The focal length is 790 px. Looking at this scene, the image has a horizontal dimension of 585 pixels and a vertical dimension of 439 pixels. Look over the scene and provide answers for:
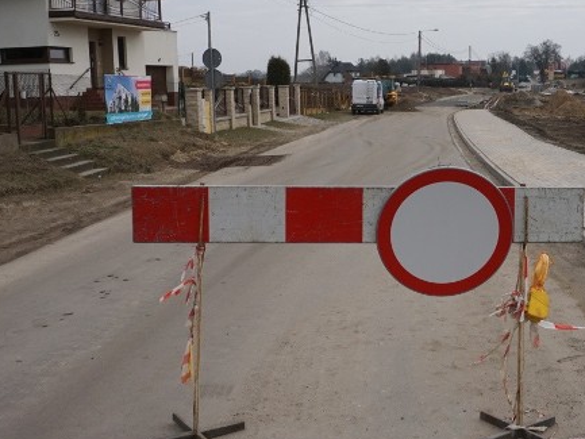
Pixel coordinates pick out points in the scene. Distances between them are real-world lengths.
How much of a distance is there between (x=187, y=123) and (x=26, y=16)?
7382mm

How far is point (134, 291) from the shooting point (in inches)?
321

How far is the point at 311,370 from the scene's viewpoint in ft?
18.5

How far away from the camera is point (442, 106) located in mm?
69258

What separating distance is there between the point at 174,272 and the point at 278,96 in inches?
1386

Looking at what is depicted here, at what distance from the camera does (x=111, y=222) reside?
12.6 meters

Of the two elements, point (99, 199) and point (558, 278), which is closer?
point (558, 278)

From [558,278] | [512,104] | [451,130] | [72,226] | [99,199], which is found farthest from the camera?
[512,104]

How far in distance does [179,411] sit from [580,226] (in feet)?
8.82

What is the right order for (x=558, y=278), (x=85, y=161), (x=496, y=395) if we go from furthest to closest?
(x=85, y=161), (x=558, y=278), (x=496, y=395)

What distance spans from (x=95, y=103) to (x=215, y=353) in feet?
71.3

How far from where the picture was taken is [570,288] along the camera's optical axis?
788cm

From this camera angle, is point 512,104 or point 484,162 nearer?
point 484,162

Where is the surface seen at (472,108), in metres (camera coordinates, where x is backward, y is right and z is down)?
(-60.19, 13.96, -8.61)

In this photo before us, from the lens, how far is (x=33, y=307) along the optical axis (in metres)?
7.69

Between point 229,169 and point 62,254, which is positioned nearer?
point 62,254

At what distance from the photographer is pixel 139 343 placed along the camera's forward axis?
6423 mm

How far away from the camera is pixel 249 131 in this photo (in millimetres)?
32757

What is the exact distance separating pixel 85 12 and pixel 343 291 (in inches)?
995

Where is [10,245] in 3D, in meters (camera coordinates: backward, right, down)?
(-10.95, -3.71, 0.33)

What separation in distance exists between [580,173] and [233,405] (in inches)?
544

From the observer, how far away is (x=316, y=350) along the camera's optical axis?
6.07 metres

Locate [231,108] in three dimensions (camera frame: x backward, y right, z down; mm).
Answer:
(-32517, -2438, -4523)
